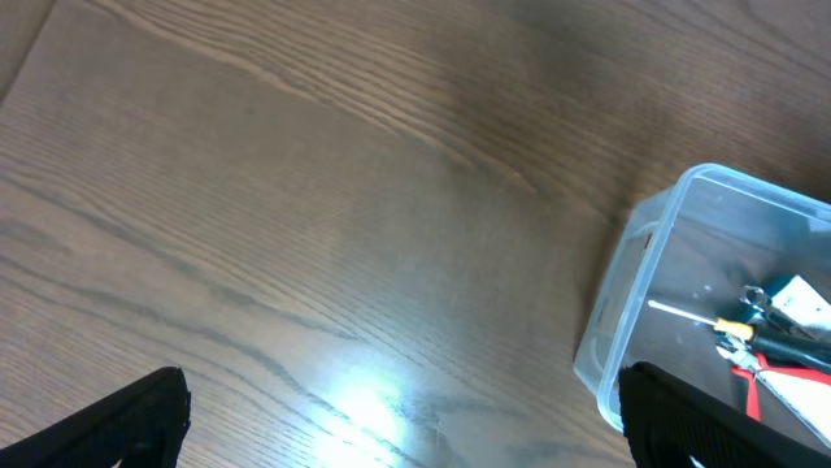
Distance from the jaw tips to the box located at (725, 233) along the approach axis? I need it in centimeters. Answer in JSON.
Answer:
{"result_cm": 25.5}
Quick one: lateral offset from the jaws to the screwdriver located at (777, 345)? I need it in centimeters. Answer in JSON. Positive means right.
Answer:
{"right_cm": 27.6}
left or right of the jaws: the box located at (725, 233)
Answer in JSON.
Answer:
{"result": "right"}
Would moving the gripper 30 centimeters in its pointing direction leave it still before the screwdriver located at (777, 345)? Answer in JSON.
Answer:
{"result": false}
